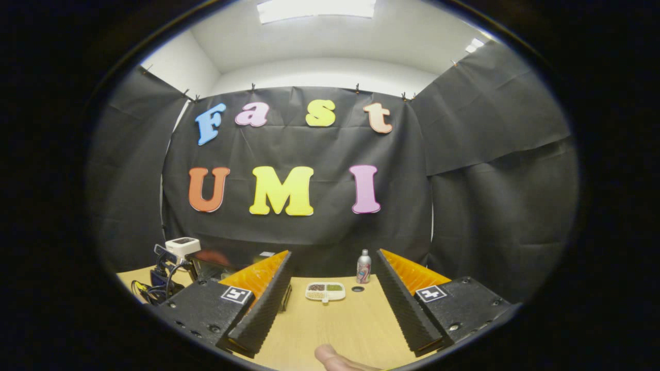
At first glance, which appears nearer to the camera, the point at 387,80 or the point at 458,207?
the point at 458,207

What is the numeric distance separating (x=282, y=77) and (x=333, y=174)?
55.91 inches

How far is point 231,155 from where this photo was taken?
34.47 inches

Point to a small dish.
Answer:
[325, 291]

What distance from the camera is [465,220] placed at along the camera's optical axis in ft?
2.06

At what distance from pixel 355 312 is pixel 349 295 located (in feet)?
0.44

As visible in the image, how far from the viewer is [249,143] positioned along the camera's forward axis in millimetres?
905

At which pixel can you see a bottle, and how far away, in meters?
[363,266], 0.681 meters

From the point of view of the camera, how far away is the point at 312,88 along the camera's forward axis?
102.6 cm

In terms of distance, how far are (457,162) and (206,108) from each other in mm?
1745

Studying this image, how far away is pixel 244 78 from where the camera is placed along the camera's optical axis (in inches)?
51.50

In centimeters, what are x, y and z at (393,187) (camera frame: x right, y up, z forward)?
(40.0, 0.9, 99.9)

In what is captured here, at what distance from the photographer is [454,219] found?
717mm

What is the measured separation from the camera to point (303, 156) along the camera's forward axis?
960 millimetres

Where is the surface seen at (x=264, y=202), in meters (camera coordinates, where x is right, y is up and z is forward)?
(-0.364, -0.086, 0.870)

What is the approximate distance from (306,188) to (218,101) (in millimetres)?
1052

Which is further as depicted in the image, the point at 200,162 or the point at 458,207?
the point at 200,162

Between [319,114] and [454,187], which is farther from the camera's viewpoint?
[319,114]

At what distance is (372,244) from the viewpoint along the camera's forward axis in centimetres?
92.4
